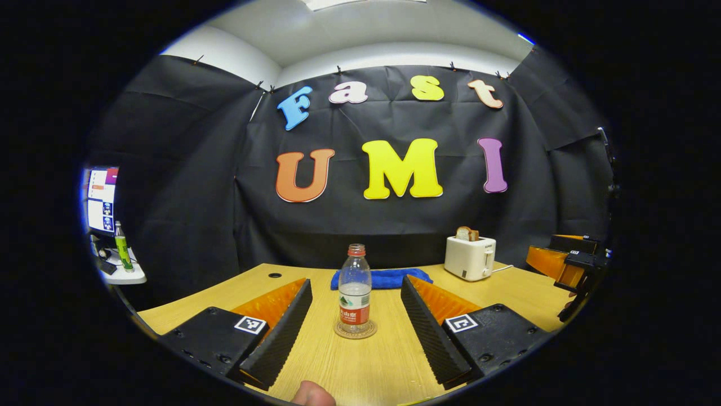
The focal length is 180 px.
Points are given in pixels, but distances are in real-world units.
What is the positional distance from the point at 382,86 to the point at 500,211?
978mm

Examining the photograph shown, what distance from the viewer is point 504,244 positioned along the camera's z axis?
642 millimetres

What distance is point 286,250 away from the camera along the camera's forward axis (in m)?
0.748

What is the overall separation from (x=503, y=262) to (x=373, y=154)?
869 mm

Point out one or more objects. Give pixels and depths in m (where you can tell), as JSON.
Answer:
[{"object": "blue cloth", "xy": [382, 278], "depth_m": 0.542}, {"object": "water bottle", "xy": [355, 289]}, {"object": "toaster", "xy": [471, 257], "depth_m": 0.476}]

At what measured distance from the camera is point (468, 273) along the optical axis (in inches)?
18.63

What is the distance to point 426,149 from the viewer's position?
73.4 centimetres

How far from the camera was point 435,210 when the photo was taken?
0.704 meters

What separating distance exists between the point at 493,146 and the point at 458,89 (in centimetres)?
45.5

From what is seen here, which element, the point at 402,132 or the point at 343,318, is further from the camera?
the point at 402,132

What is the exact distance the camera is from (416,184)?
0.727 m

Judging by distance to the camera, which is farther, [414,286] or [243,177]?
[243,177]

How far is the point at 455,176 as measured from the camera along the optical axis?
703mm

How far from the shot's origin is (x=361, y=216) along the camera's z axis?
73.5 cm

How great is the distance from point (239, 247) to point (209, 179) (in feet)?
1.350

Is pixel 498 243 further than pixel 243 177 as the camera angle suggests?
No

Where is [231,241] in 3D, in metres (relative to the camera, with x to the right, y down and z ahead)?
(-0.633, 0.185, 0.717)

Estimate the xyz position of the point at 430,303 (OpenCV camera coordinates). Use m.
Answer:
(0.046, 0.069, 0.093)
